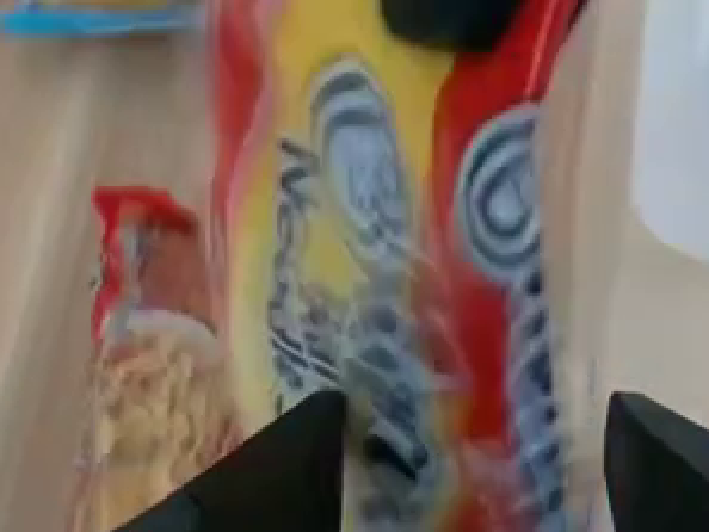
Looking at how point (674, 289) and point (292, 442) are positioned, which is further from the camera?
point (674, 289)

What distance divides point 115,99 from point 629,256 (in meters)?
0.169

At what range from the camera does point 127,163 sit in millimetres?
239

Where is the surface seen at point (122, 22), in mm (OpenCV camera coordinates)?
(-67, -71, 232)

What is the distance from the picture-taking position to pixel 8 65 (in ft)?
0.801

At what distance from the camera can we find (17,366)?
0.222m

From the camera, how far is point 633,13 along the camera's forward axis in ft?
0.875

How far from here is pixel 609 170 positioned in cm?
25.2

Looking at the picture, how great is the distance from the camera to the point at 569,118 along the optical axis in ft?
0.837

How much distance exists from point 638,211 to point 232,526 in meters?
0.213

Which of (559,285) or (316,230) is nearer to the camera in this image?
(316,230)

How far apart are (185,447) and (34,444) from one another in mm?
54

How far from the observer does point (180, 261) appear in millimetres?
204

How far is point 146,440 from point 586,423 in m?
0.128

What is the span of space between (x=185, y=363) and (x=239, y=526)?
134mm

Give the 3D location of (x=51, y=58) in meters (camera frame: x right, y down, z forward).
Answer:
(-0.093, -0.064, 0.246)

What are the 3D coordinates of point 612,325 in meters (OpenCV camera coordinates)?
(0.082, 0.019, 0.239)

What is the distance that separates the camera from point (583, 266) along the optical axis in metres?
0.243

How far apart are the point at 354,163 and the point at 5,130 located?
0.171 metres

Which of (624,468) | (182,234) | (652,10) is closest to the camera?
(624,468)

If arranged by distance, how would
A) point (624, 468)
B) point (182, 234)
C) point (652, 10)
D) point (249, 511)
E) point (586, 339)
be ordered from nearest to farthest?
point (249, 511)
point (624, 468)
point (182, 234)
point (586, 339)
point (652, 10)

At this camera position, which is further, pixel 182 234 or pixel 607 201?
pixel 607 201

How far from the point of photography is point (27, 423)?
219 mm
